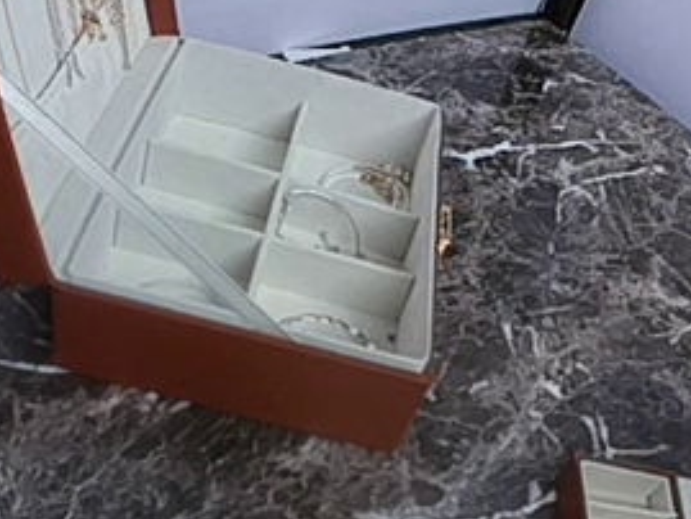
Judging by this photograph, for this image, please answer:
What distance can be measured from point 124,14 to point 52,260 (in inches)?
7.01

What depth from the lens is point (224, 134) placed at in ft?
1.829

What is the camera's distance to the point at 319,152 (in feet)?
1.859

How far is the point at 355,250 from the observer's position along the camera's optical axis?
1.620ft

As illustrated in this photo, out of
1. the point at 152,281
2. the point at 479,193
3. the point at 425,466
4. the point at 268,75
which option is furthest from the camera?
the point at 479,193

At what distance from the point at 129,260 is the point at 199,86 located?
5.53 inches

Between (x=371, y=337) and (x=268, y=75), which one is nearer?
(x=371, y=337)

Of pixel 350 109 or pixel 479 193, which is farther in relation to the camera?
pixel 479 193

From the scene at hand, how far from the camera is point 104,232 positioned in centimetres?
44.1

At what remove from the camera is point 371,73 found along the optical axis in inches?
27.03

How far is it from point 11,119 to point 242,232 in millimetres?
156

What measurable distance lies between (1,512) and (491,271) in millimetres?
326

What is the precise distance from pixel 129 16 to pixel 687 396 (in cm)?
40.2

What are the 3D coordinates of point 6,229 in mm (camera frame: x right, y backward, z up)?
(-140, -348, 15)

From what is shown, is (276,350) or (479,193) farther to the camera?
(479,193)

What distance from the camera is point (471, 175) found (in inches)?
24.34

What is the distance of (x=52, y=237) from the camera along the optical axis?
365 mm

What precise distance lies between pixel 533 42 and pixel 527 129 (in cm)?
17.0

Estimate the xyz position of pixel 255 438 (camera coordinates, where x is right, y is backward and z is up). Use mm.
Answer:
(-42, -408, -84)

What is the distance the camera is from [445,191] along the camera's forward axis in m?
0.594

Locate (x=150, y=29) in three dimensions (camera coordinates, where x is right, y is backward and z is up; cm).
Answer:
(-11.9, -52.7, 14.4)

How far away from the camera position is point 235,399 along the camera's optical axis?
406 millimetres

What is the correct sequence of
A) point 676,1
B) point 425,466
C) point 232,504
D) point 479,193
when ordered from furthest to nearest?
point 676,1 > point 479,193 > point 425,466 > point 232,504
